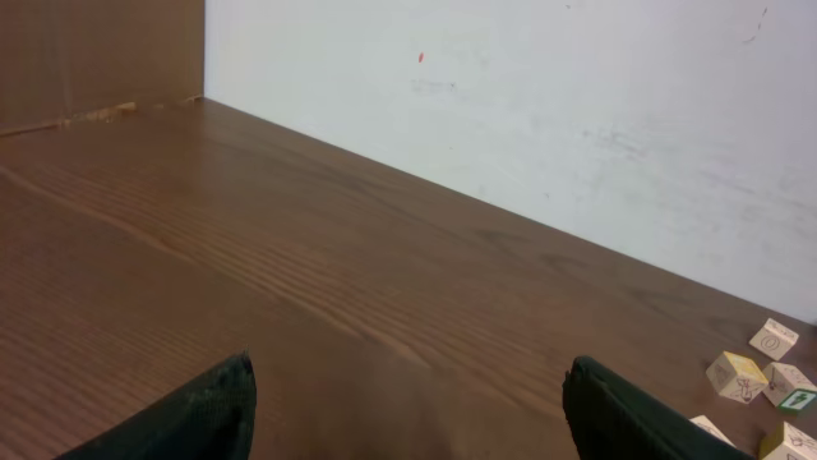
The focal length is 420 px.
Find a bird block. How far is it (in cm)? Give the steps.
Location: (738, 381)
Opposite edges: (719, 394), (752, 362)
Span in pixels = sqrt((752 - 719)**2 + (394 - 362)**2) = 46 px
Real span ~ 4.3 cm
Distance from the camera = focal length * real span / span in pixels = 420 * 4.3 / 46 = 39.3 cm
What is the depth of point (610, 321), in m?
0.44
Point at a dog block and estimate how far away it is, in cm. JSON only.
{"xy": [789, 391], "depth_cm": 38.1}
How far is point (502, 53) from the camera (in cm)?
53.4
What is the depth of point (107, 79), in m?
0.52
